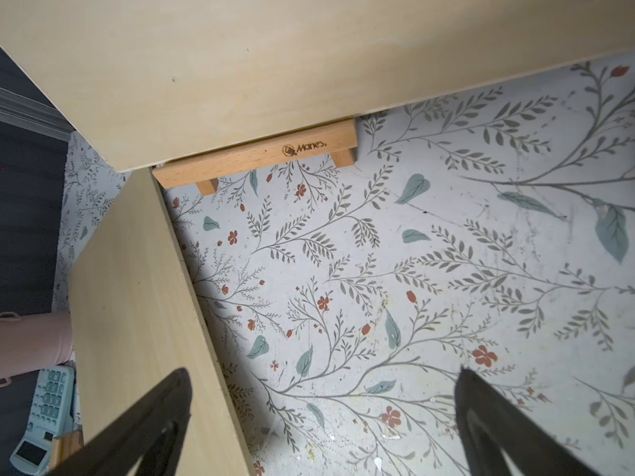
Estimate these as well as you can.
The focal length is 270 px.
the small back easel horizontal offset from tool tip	6 cm left
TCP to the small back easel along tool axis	17 cm
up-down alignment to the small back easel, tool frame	4 cm up
